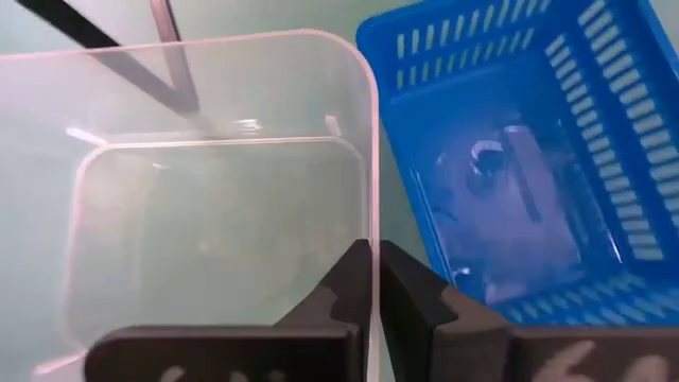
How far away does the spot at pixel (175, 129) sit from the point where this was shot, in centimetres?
19.9 cm.

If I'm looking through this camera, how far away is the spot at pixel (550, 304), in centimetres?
18.9 cm.

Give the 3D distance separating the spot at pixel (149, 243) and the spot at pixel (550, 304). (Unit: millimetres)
231 mm.

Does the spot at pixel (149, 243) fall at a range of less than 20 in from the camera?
Yes.

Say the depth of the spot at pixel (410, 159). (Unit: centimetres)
20.6 cm.

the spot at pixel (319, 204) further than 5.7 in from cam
Yes.

